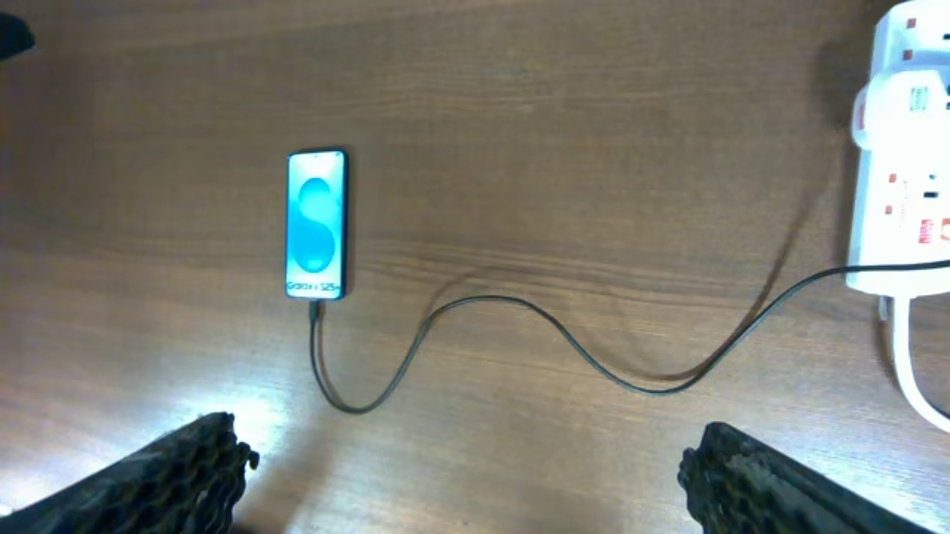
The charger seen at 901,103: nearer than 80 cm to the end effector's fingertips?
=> yep
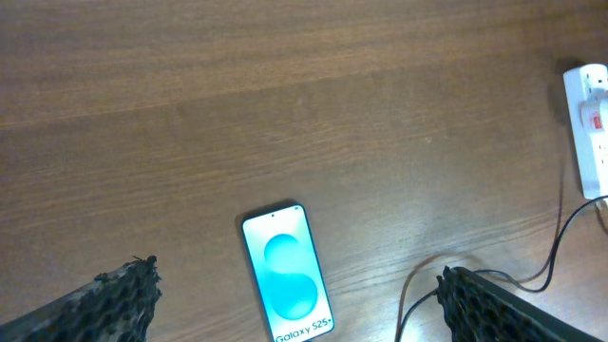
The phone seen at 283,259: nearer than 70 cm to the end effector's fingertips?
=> yep
